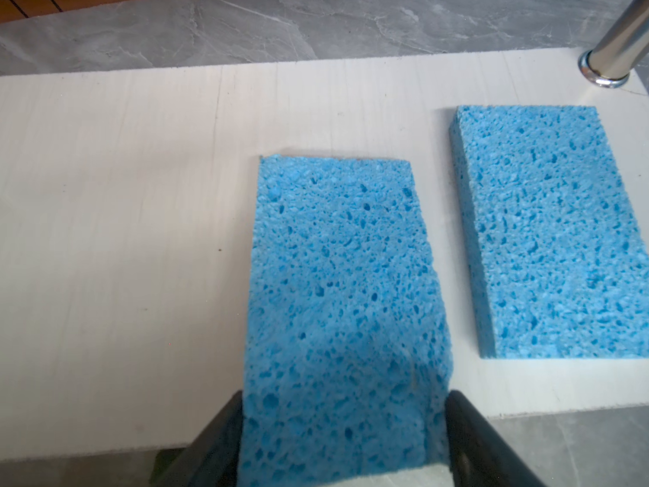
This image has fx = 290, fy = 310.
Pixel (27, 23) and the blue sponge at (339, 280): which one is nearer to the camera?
The blue sponge at (339, 280).
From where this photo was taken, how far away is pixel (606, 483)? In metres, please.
0.16 metres.
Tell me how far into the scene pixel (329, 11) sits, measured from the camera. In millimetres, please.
304 millimetres.
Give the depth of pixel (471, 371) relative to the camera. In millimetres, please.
124 millimetres.
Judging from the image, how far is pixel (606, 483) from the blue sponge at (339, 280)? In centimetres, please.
21 centimetres.
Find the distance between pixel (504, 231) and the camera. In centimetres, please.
13 centimetres.
